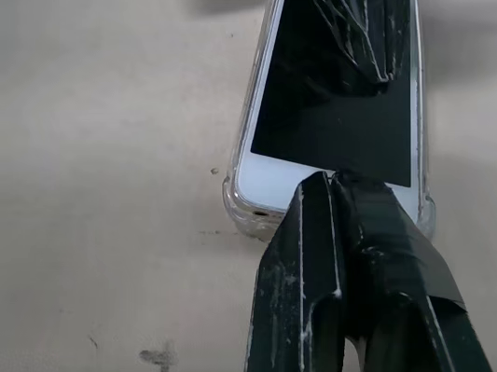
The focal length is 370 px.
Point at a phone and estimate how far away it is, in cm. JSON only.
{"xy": [303, 127], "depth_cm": 11.2}
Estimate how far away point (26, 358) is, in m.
0.089
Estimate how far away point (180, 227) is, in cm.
10.4
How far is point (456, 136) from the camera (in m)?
0.120
